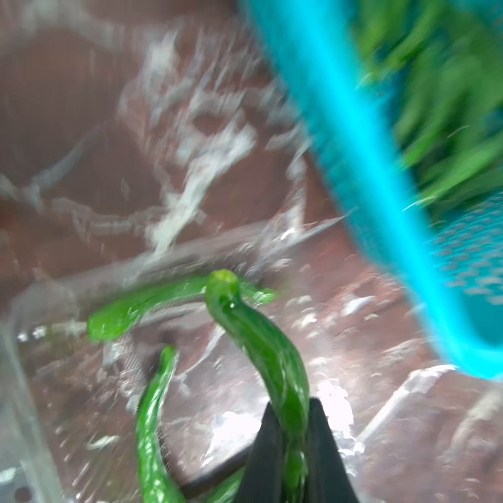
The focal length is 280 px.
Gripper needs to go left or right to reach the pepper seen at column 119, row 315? For the pepper seen at column 119, row 315, it's left.
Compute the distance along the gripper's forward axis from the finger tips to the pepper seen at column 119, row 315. 68 millimeters forward.
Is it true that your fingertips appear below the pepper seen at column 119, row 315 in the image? Yes.
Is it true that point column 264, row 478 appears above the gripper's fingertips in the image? No.
